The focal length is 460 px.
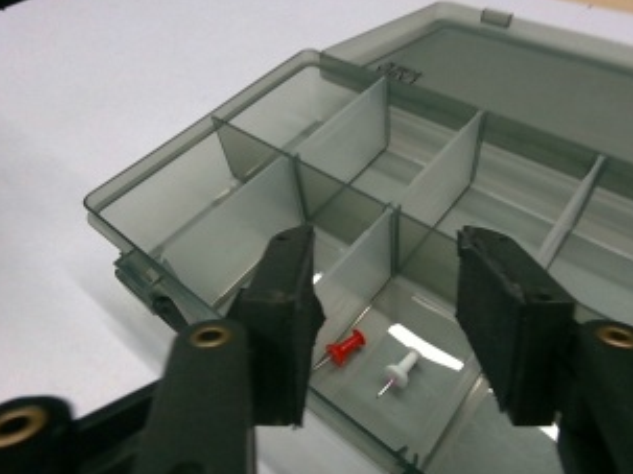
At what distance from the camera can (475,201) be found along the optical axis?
0.665 ft

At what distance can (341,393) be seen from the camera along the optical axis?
0.157 m

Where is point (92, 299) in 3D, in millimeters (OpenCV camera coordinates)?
(-94, 26, 198)

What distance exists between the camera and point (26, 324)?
0.639 ft

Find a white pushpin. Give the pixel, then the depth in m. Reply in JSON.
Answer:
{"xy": [400, 370], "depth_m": 0.149}

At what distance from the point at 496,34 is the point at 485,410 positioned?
242 millimetres

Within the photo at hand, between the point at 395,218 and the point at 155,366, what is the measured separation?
10.5cm

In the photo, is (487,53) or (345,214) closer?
(345,214)

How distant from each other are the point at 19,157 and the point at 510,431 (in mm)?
284

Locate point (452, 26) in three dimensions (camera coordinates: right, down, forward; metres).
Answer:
(0.092, -0.142, 0.298)

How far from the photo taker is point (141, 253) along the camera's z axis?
15.4 cm

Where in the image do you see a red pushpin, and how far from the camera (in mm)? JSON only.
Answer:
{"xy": [347, 349], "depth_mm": 159}

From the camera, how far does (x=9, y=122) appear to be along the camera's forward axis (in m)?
0.293

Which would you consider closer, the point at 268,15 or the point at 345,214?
the point at 345,214

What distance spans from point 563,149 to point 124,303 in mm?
186

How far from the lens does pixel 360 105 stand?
197mm

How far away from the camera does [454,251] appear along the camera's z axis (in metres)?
0.145

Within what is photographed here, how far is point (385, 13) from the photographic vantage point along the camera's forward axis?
33.0 centimetres

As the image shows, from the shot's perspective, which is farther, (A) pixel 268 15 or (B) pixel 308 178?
(A) pixel 268 15
